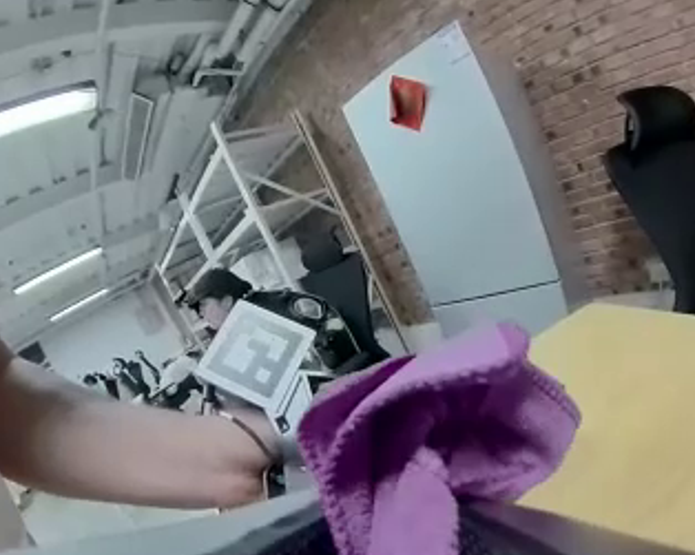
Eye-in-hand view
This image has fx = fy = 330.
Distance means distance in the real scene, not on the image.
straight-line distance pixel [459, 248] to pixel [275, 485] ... 1.0 meters
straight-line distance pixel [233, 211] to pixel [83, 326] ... 3.5 meters
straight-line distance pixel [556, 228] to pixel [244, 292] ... 1.2 meters
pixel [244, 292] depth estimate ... 1.3 meters
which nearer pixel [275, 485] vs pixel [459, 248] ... pixel [275, 485]
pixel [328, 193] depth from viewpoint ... 2.2 meters
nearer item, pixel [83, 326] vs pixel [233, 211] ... pixel [233, 211]
